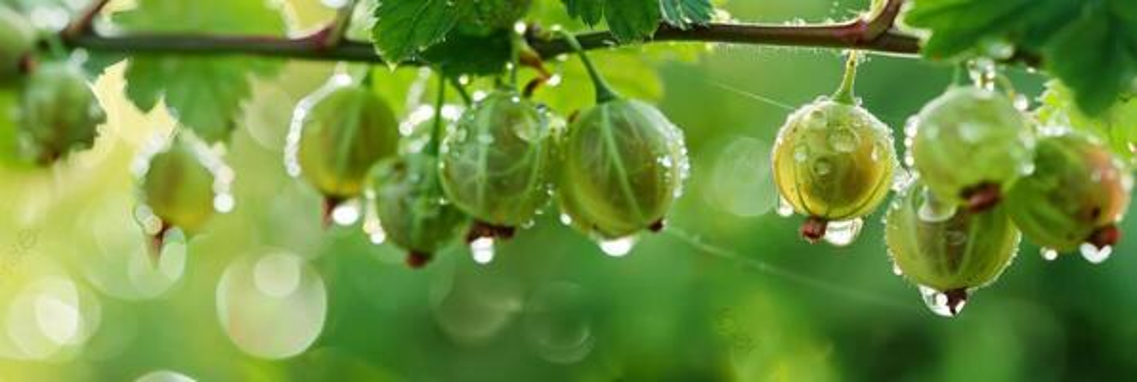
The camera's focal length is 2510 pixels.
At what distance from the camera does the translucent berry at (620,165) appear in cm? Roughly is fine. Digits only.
34

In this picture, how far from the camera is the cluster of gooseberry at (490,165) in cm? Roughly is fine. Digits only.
34

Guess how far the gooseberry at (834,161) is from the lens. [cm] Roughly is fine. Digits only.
34

